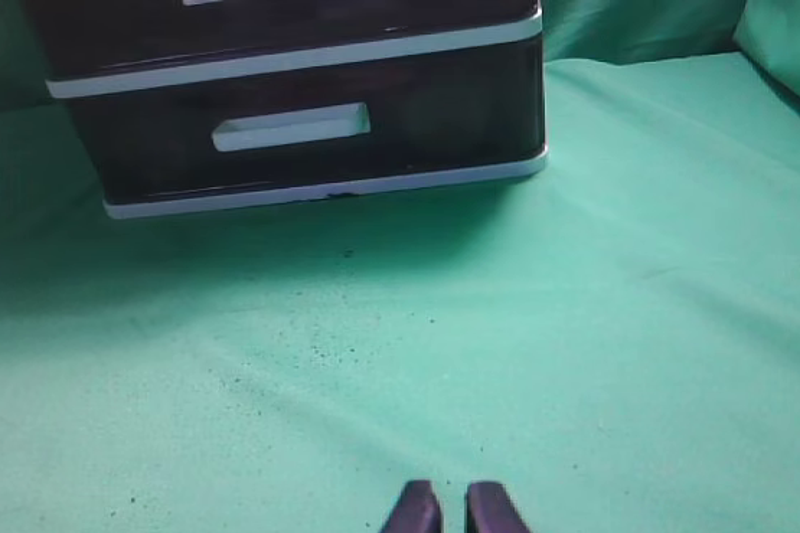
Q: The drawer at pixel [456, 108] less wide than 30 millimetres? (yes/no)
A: no
